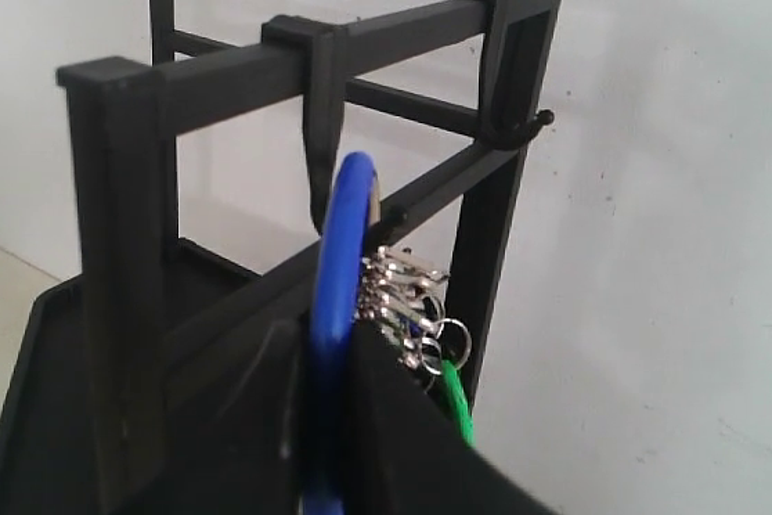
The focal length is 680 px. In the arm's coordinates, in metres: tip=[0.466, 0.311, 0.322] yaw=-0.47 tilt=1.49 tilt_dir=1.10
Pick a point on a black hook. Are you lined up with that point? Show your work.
Black hook: at (318, 148)
Spot straight below the gripper: (324, 369)
Gap right in the image ≈ -0.003 m
Gap up in the image ≈ 0.043 m
Image right, in the arm's axes = (cos(yaw), sin(yaw)) = (cos(-0.47), sin(-0.47)) = (0.892, -0.453)
Image up, in the arm's axes = (-sin(yaw), cos(yaw)) = (0.453, 0.892)
Move = gap right · image right + gap up · image up = -0.003 · (0.892, -0.453) + 0.043 · (0.453, 0.892) = (0.017, 0.040) m
Goal = tip + move = (0.466, 0.311) + (0.017, 0.040) = (0.483, 0.351) m
Distance to move = √(0.017² + 0.040²) = 0.043 m
Lined up (within 0.02 m)? 0.043 ≥ 0.02, so no
